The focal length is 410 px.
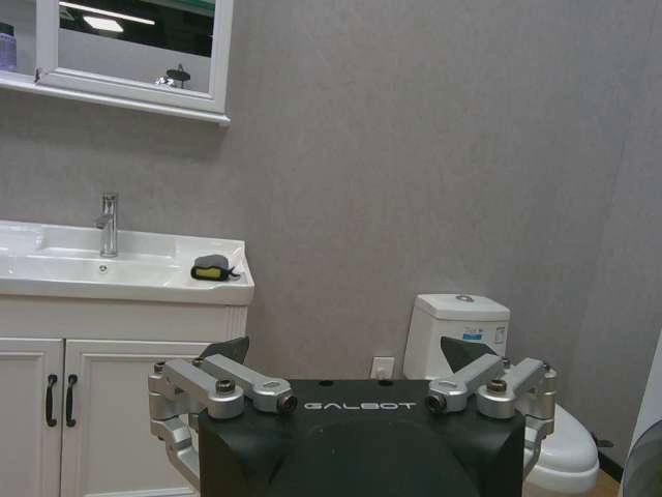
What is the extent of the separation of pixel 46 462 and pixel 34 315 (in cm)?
35.1

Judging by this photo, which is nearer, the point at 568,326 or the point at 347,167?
the point at 347,167

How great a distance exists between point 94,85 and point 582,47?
1.763 meters

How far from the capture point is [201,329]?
0.943 meters

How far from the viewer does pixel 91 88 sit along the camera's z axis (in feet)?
3.576

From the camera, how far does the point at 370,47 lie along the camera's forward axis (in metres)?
1.378

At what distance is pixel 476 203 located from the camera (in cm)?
159.6

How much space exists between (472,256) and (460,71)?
707 millimetres

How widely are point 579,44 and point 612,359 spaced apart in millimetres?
1319

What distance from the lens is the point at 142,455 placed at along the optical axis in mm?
963

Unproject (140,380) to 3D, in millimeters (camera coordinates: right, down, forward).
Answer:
(-430, 297, 920)

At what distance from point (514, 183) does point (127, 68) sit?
143.6 cm

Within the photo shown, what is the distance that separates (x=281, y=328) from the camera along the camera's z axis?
1.483 metres

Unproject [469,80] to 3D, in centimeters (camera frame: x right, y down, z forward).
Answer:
(53.0, -63.8, 149.1)

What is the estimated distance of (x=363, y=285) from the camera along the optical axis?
1.535 m

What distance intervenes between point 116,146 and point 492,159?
134.8cm

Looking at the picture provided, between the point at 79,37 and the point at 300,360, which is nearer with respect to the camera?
the point at 79,37

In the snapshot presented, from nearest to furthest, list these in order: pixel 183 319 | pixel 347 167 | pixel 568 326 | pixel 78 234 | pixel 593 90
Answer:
pixel 183 319 → pixel 78 234 → pixel 347 167 → pixel 593 90 → pixel 568 326

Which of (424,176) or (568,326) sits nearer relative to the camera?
(424,176)

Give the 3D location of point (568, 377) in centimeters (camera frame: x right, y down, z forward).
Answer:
(114.7, 59.8, 189.4)

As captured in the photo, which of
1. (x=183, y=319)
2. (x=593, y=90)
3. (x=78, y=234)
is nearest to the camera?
(x=183, y=319)

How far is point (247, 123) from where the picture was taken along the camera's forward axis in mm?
1322

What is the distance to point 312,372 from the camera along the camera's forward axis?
60.80 inches
